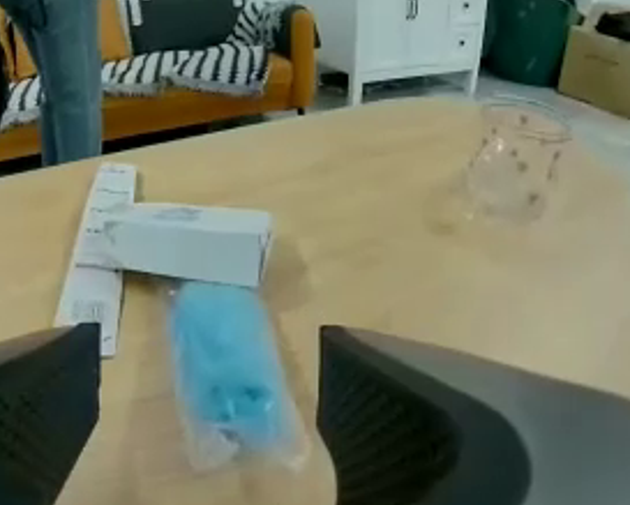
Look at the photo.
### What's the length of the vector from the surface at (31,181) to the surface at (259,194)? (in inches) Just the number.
11.2

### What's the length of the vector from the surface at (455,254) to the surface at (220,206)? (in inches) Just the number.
8.2

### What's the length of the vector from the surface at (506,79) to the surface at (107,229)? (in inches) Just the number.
114.0

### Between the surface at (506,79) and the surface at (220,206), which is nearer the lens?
surface at (220,206)

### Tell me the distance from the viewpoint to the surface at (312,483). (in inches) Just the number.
6.4

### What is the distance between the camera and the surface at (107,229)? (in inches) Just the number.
8.2

